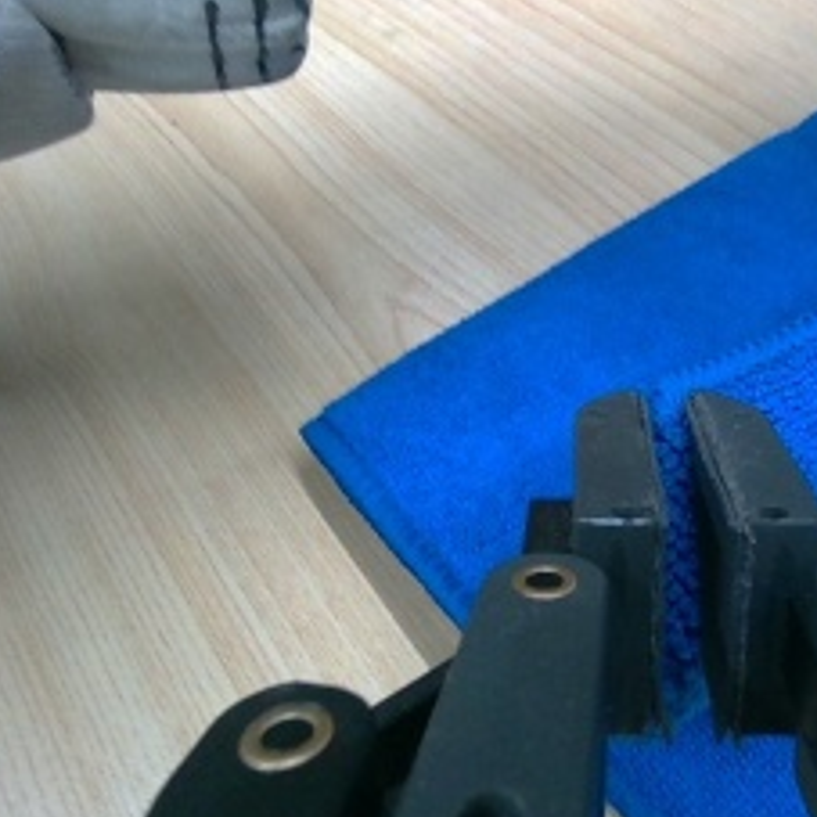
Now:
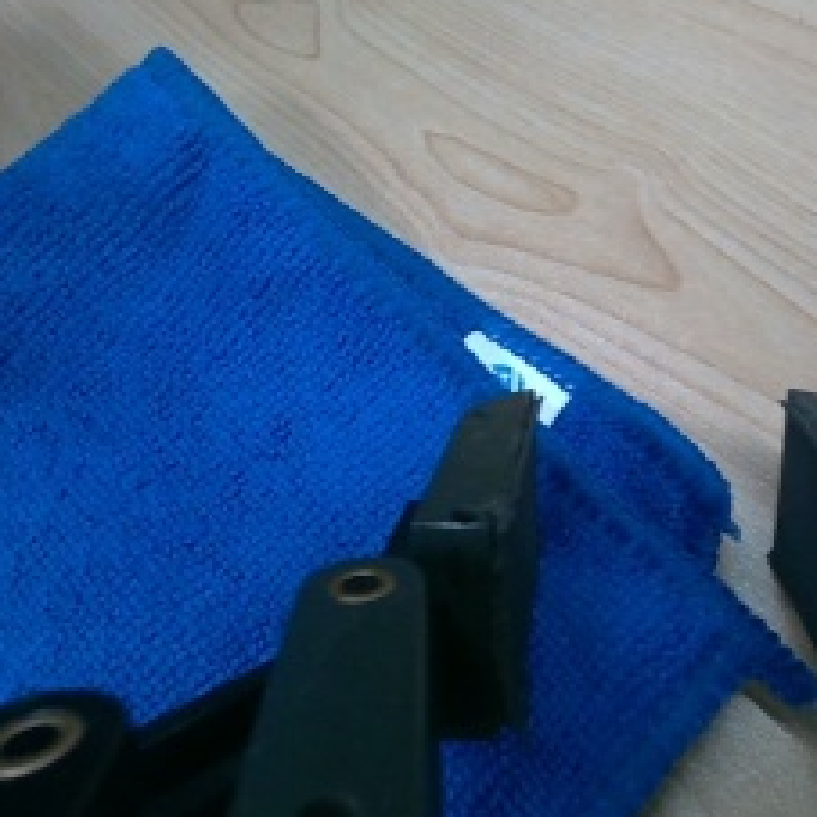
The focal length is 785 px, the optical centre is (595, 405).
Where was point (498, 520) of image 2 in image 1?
on the gripper
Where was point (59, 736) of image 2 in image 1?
on the gripper
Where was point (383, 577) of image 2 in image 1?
on the gripper
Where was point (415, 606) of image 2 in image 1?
on the gripper
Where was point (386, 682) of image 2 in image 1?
on the gripper
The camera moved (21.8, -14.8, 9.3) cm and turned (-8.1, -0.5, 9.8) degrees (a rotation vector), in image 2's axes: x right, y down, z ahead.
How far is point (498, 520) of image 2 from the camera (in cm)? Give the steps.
Match in image 1: it moves with the camera, so can't triangulate
Estimated depth ≈ 6.8 cm
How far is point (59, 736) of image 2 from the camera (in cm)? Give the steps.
Match in image 1: it moves with the camera, so can't triangulate
Estimated depth ≈ 5.4 cm
